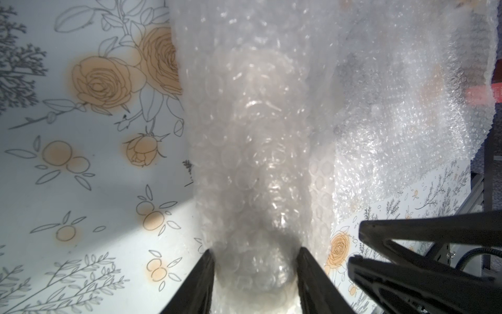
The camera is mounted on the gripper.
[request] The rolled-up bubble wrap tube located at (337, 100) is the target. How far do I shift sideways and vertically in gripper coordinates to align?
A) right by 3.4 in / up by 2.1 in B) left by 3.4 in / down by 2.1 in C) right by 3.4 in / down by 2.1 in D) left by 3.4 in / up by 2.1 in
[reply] A) right by 3.4 in / up by 2.1 in
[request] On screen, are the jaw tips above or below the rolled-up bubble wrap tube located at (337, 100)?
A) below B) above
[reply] A) below
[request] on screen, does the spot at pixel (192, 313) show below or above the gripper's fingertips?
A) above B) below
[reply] B) below
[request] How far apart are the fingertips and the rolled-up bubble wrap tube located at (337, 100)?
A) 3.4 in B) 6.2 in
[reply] B) 6.2 in
